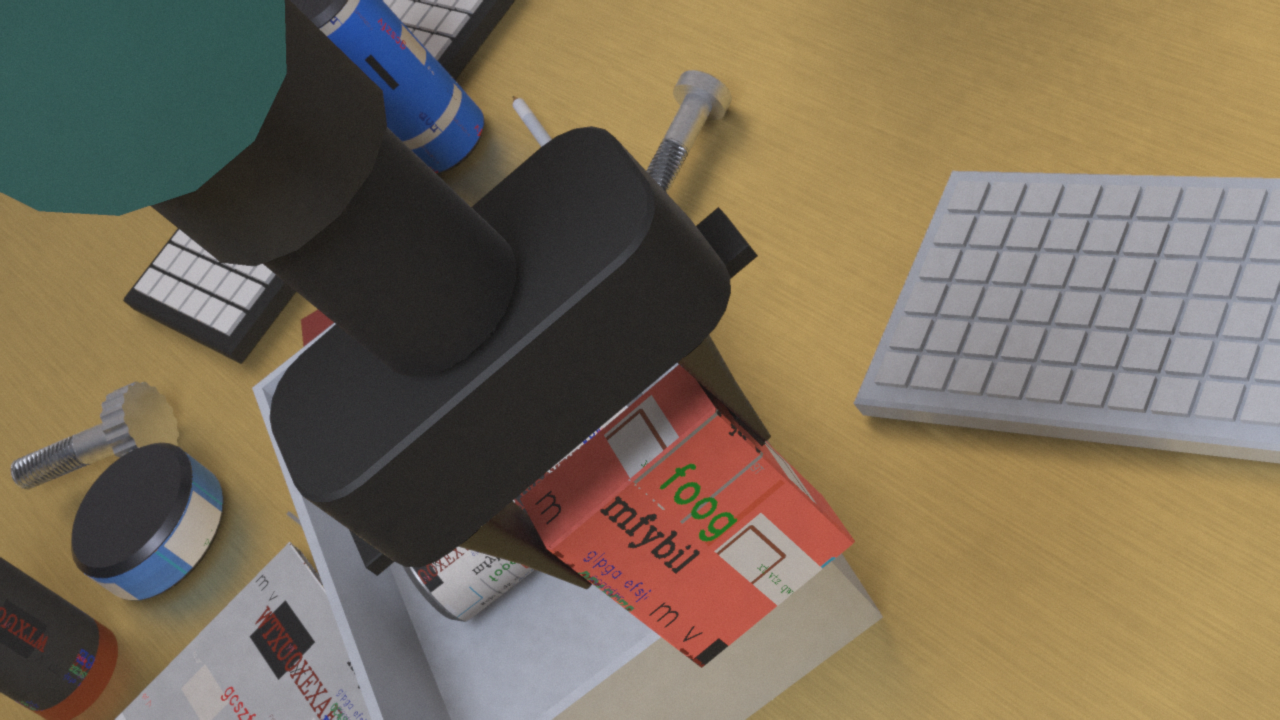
Q1. Depth estimate for the box at (686, 518), please.
A1. 57 centimetres

Q2. is the can at (403, 79) behind the point at (327, 489) depth-wise
A2. Yes

Q3. Compute the norm of the vector from the bolt at (688, 122) to the box at (686, 518).
A3. 53 centimetres

Q4. Less than 100 centimetres from the camera: is that where the point at (61, 292) is?
A4. No

Q5. how far away is the bolt at (688, 122) from the camera in this shot
A5. 107 centimetres

Q6. Give the depth of the point at (850, 87) relative to the camera.
A6. 105 centimetres

Q7. is the point at (315, 605) nearer to camera compared to the point at (215, 279)
A7. Yes

Q8. Camera distance of the point at (286, 509)?
A8. 110 centimetres

